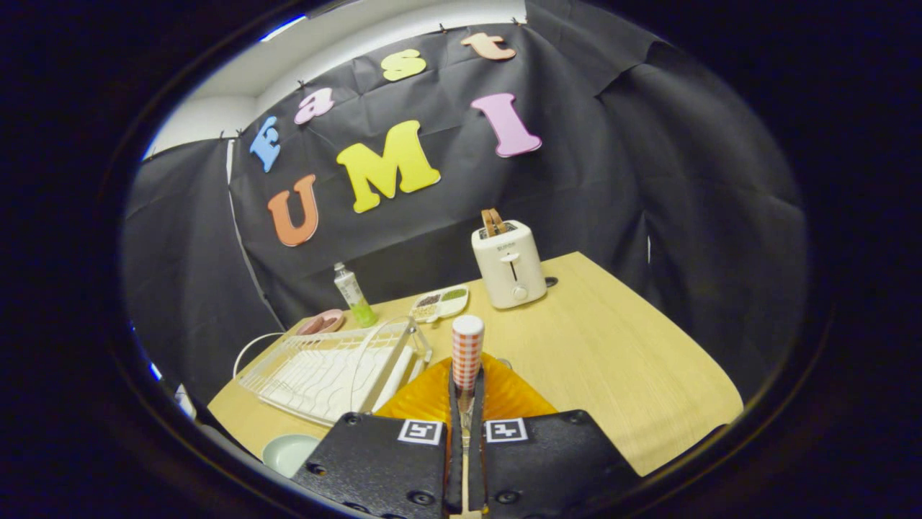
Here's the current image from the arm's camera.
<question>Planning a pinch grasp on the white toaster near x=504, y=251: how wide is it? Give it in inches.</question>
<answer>Edge to edge, the white toaster near x=504, y=251 spans 4.6 inches.</answer>
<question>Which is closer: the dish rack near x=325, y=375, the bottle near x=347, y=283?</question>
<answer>Depth-wise, of the dish rack near x=325, y=375 and the bottle near x=347, y=283, the nearer is the dish rack.</answer>
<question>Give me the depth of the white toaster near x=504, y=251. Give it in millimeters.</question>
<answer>The distance from the camera to the white toaster near x=504, y=251 is 424 millimeters.</answer>
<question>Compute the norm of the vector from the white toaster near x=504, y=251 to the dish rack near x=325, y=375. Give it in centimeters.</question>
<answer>The 3D distance between the white toaster near x=504, y=251 and the dish rack near x=325, y=375 comes to 47.3 centimeters.</answer>
